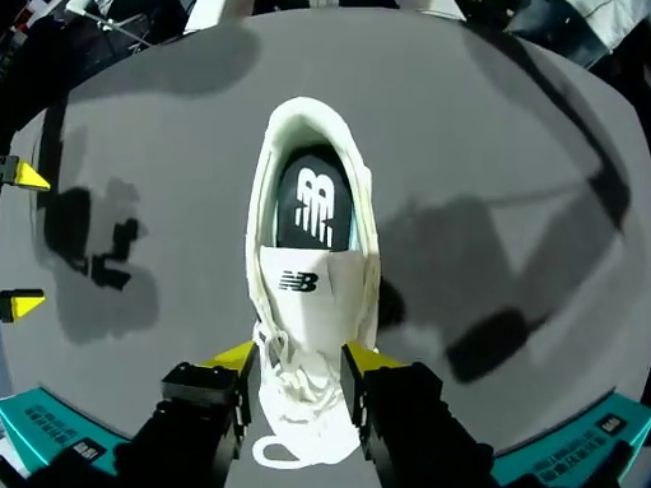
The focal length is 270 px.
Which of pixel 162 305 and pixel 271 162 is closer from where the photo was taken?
pixel 271 162

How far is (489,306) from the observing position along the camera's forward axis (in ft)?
0.78

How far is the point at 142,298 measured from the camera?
252 mm

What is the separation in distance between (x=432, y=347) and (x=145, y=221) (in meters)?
0.34

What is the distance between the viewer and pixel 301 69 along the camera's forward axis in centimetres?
26.4

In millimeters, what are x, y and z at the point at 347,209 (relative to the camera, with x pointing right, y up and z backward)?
(16, 25, -197)

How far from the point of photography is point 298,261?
15.9cm

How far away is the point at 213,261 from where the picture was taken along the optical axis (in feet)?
0.83

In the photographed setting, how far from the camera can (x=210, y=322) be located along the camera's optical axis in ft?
0.81

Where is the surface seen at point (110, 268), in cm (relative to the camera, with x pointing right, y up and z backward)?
(-26.7, -3.0, -25.6)

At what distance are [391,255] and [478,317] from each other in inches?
4.54

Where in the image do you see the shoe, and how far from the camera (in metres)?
(303, 235), 0.200 metres

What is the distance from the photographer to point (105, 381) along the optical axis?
0.804ft

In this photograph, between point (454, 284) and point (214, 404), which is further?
point (454, 284)

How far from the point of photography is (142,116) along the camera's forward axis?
0.885 ft

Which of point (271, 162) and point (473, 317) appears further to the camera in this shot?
point (473, 317)

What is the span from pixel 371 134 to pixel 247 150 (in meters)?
0.13

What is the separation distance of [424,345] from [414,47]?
347mm
